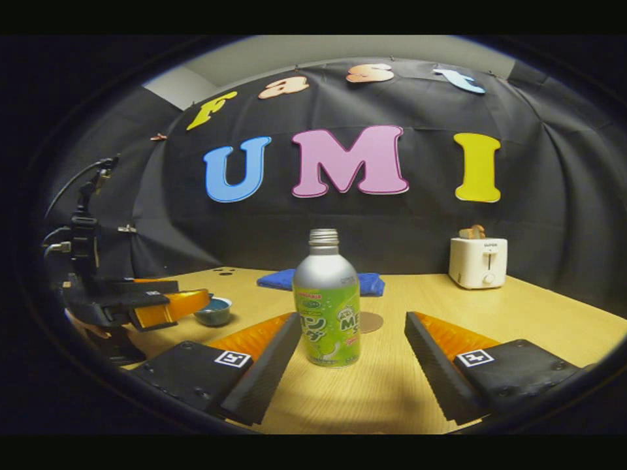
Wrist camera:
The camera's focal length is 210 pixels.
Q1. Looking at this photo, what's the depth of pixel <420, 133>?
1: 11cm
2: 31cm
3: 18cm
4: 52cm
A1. 4: 52cm

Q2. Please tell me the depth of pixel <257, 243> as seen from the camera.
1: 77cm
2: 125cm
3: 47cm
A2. 1: 77cm

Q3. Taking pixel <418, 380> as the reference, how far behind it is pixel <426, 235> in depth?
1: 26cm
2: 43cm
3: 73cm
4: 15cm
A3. 2: 43cm

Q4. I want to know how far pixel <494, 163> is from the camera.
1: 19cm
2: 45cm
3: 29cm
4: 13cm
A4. 2: 45cm

